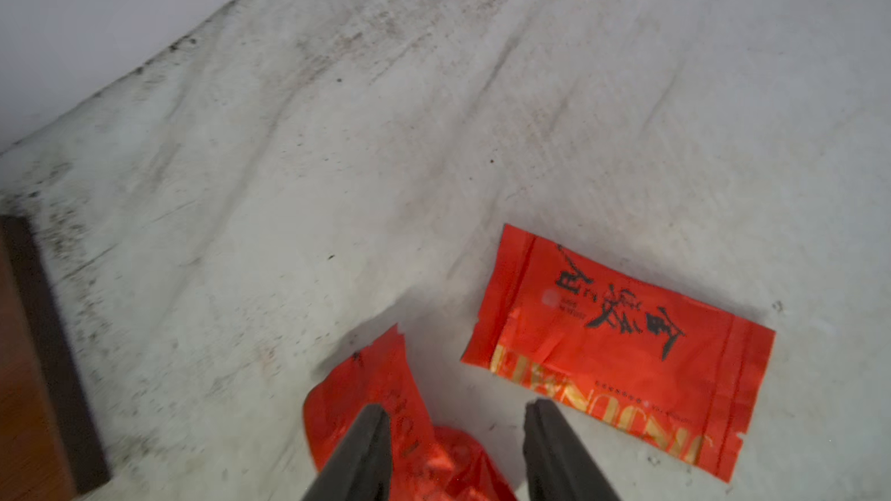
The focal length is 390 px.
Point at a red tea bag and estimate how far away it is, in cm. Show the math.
Position in the image: (656, 362)
Edge pixels: (483, 299), (753, 407)
Size in the image = sqrt((753 - 483)^2 + (407 - 299)^2) = 291 px
Actual size: about 10.5 cm
Depth = focal length * actual size / size in the image = 390 * 10.5 / 291 = 14.1 cm
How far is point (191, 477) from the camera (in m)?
0.18
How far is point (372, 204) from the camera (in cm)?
18.6
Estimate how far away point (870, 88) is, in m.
0.15
